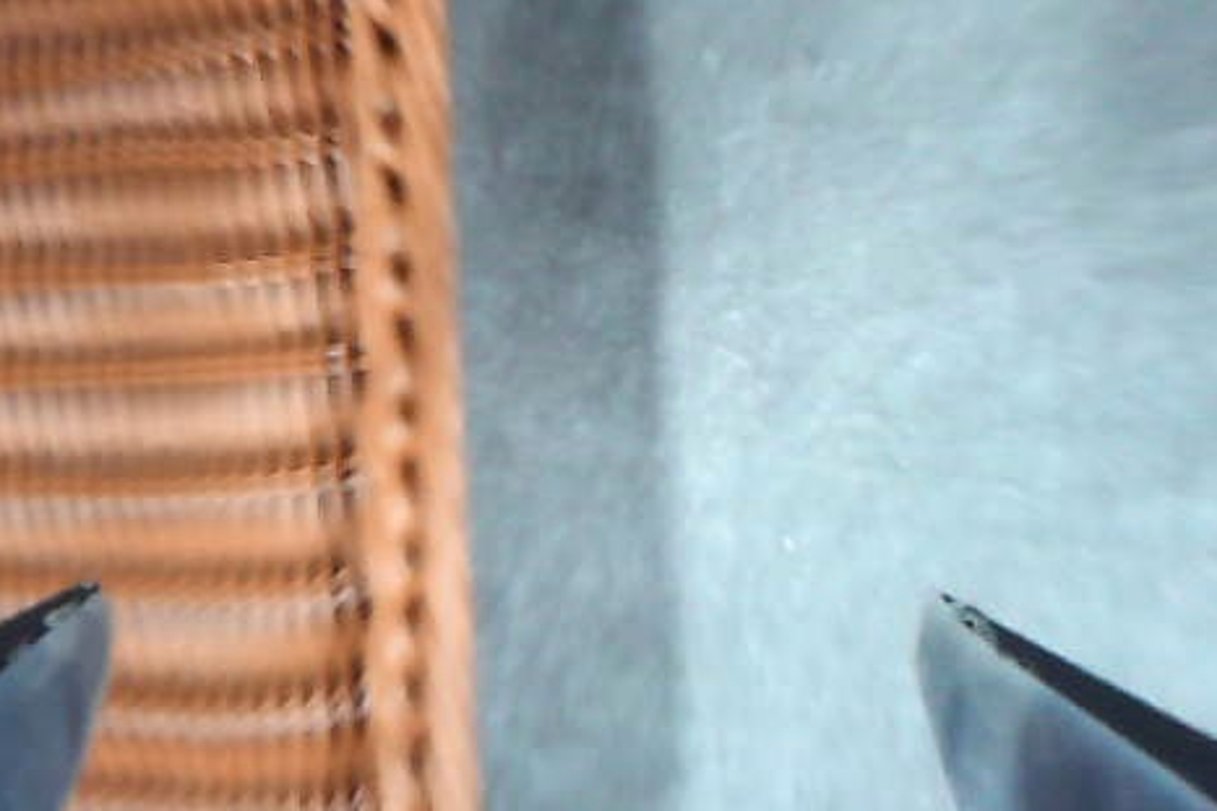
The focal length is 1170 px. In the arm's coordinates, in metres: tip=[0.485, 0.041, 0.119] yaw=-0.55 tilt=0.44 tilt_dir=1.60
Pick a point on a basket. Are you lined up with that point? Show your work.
Basket: pixel (76, 238)
Going straight down, the gripper lands at: (657, 526)
Gap right in the image ≈ -0.119 m
Gap up in the image ≈ 0.056 m
Image right, in the arm's axes = (cos(yaw), sin(yaw)) = (cos(-0.55), sin(-0.55)) = (0.853, -0.523)
Image up, in the arm's axes = (-sin(yaw), cos(yaw)) = (0.523, 0.853)
Move = gap right × image right + gap up × image up = -0.119 × (0.853, -0.523) + 0.056 × (0.523, 0.853) = (-0.072, 0.110) m
New position = tip + move = (0.485, 0.041) + (-0.072, 0.110) = (0.413, 0.151) m
Distance to move = √((-0.072)² + 0.110²) = 0.131 m
Lined up (within 0.02 m)? 0.131 ≥ 0.02, so no
